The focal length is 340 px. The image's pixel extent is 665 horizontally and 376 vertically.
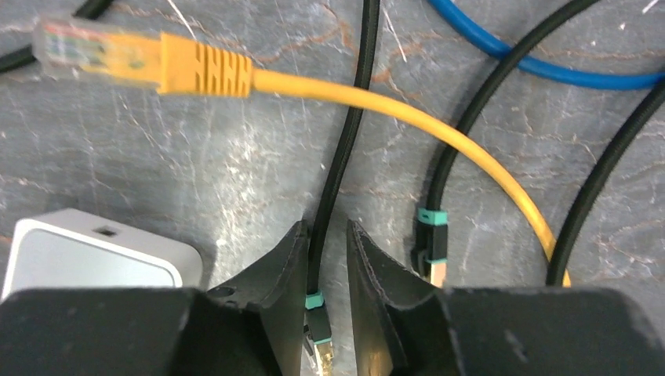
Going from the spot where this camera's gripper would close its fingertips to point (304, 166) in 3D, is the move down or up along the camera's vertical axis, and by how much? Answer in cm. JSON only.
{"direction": "up", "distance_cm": 2.7}

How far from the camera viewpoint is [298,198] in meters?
0.15

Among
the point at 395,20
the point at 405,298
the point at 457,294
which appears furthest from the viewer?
the point at 395,20

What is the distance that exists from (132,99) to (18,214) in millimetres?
77

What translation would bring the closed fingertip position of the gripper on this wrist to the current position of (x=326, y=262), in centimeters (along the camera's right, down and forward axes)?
(-0.1, 1.7, 0.7)

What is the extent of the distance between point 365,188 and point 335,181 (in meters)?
0.01

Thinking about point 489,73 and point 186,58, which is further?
point 489,73

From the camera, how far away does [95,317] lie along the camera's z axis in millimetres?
32

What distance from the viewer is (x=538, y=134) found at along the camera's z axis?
0.15m

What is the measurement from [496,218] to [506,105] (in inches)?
1.97

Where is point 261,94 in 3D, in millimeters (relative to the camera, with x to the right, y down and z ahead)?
(-30, -41, 146)

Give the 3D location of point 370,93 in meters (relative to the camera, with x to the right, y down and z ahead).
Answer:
(0.014, -0.033, 0.115)

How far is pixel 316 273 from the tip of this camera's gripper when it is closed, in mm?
22

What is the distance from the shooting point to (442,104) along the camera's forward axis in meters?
0.15

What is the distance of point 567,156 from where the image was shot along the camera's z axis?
0.15 m

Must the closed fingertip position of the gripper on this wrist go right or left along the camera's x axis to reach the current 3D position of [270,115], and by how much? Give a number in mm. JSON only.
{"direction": "left", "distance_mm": 25}

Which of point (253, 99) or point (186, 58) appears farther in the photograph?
point (253, 99)

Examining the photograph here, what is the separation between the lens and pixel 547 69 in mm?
139

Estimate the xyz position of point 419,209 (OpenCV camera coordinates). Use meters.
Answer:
(0.039, 0.009, 0.148)

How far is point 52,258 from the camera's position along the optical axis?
133 mm

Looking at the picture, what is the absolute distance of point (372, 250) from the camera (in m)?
0.11

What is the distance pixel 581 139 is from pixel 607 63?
33 millimetres

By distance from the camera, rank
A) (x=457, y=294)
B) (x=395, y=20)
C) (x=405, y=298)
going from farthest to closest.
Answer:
(x=395, y=20) → (x=405, y=298) → (x=457, y=294)

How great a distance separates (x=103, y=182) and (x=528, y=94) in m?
0.19

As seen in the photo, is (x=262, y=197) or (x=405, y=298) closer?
(x=405, y=298)

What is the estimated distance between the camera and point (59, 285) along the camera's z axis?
0.442ft

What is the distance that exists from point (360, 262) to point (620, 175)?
5.33 inches
